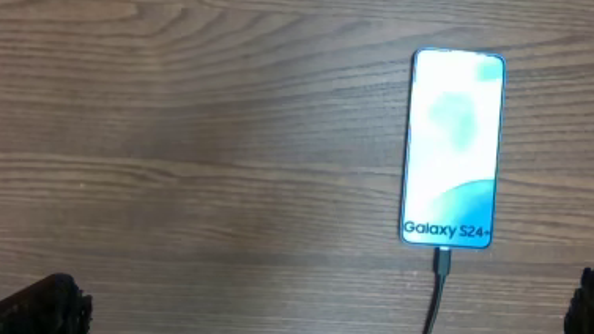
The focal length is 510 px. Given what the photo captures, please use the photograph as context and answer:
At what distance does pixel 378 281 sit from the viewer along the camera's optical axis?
41.9 cm

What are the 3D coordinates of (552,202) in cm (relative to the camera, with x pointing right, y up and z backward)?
(21.3, -3.0, -41.5)

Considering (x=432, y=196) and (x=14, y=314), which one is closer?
(x=14, y=314)

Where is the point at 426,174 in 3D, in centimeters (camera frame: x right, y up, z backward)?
(10.4, -0.5, -40.6)

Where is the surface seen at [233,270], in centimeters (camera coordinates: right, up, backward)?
(-4.9, -8.1, -41.8)

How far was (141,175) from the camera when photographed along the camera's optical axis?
41.4 cm

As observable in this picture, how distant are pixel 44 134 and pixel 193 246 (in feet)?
0.474

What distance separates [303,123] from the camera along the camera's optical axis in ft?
1.349

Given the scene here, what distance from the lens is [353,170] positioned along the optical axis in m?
0.413

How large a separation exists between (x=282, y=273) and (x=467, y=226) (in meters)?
0.152

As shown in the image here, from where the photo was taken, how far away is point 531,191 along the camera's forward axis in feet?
1.360

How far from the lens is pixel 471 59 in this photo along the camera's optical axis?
1.308 ft

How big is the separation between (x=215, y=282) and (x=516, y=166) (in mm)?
262

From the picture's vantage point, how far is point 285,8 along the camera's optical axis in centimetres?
40.6

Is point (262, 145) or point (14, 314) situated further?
point (262, 145)

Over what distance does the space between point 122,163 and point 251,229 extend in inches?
4.48

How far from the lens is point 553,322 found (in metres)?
0.421

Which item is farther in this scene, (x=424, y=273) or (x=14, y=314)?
(x=424, y=273)

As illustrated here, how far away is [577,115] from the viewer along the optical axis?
411 millimetres

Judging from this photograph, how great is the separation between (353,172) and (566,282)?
0.660 ft

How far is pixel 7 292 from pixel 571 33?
0.499 m
